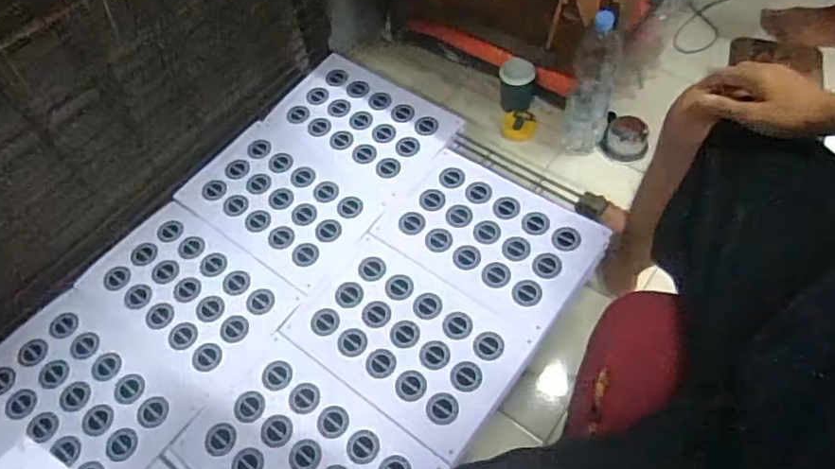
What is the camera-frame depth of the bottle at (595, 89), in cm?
115.2
